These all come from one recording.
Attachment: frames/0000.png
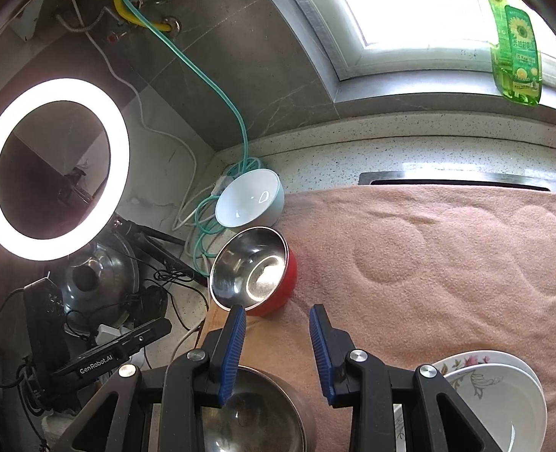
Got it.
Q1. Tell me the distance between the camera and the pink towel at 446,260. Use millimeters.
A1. 202 millimetres

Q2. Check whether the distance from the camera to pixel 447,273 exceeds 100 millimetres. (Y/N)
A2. Y

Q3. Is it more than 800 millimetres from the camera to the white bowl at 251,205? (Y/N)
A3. N

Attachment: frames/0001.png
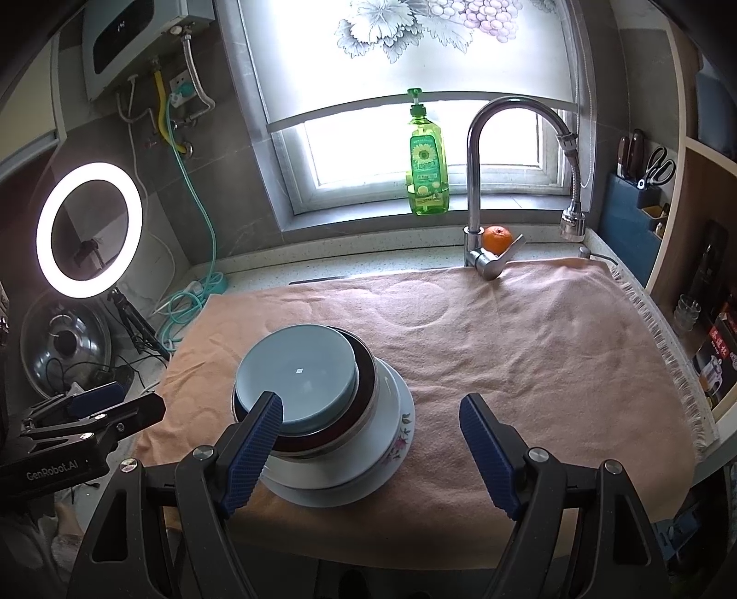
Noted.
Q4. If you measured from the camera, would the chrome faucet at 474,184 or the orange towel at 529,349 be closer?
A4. the orange towel

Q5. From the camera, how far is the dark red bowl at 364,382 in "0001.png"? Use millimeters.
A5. 234 millimetres

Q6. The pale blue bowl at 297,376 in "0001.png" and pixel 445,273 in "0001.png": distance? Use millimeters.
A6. 344 millimetres

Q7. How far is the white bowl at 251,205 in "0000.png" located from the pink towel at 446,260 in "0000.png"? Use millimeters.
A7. 284 millimetres

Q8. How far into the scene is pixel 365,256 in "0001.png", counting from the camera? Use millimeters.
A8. 664 millimetres

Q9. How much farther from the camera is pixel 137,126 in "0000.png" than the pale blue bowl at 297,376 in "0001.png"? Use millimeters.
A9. 166 millimetres

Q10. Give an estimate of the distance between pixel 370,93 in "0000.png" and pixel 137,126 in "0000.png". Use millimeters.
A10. 480 millimetres

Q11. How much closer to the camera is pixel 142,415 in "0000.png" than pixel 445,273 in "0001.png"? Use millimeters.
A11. 449 millimetres

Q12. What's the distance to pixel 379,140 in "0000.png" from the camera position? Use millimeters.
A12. 398 millimetres

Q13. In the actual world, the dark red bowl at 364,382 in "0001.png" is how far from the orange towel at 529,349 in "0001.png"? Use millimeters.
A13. 245 millimetres

